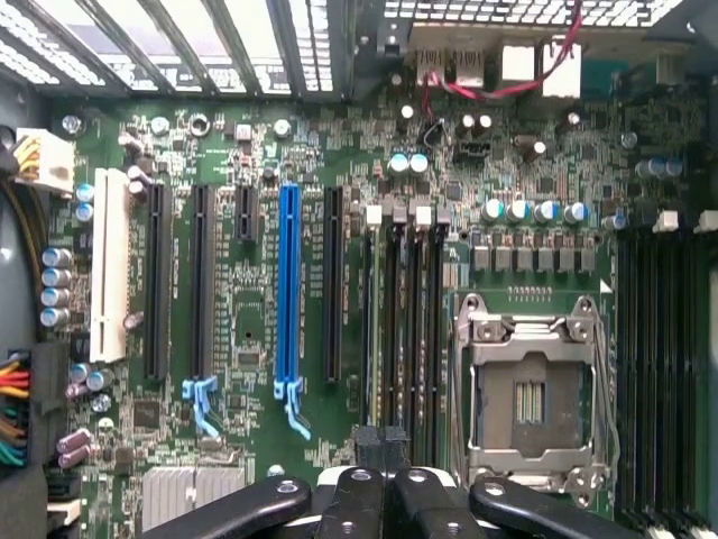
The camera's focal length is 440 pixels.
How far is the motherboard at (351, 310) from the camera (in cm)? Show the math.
Actual size ≈ 27.2 cm
Edges: (47, 321), (614, 301)
Apparent size = √((614 − 47)² + (321 − 301)²) = 567 px
Distance from the camera = focal length × actual size / apparent size = 440 × 27.2 / 567 = 21.1 cm
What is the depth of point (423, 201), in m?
0.214
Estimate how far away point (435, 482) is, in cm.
9.7
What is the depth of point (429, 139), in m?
0.209
